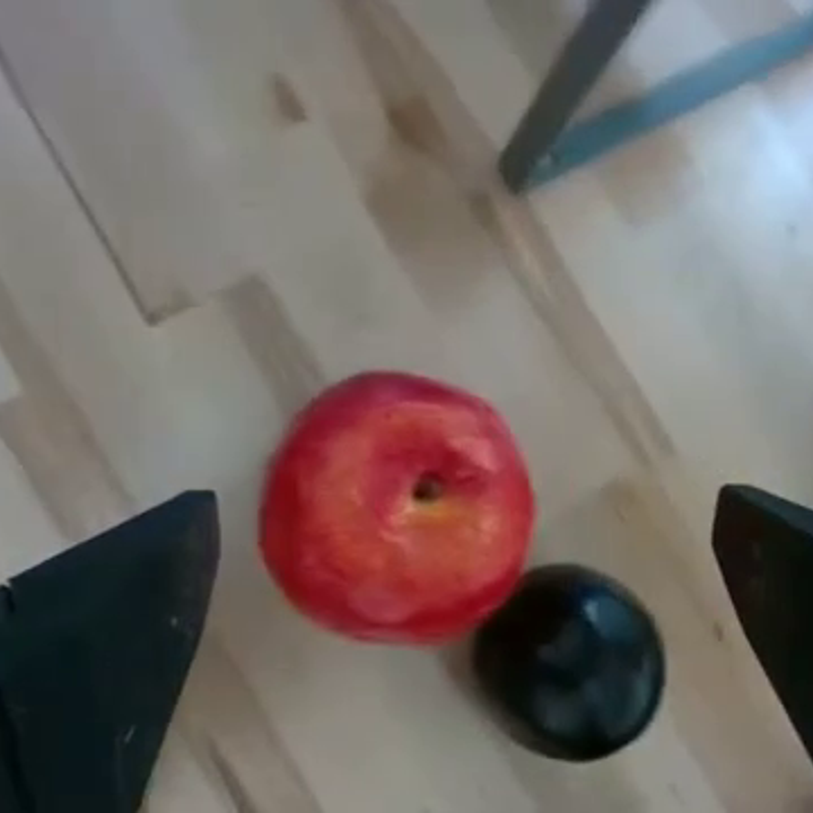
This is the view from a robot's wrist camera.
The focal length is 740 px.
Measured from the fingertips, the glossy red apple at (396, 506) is 7.8 centimeters away.
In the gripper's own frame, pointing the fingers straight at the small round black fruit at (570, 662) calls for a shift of 3.4 centimeters to the right and 8.9 centimeters down.
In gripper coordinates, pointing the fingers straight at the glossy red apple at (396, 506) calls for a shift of 1.6 centimeters to the left and 3.4 centimeters down.
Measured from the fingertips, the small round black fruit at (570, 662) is 12.2 centimeters away.
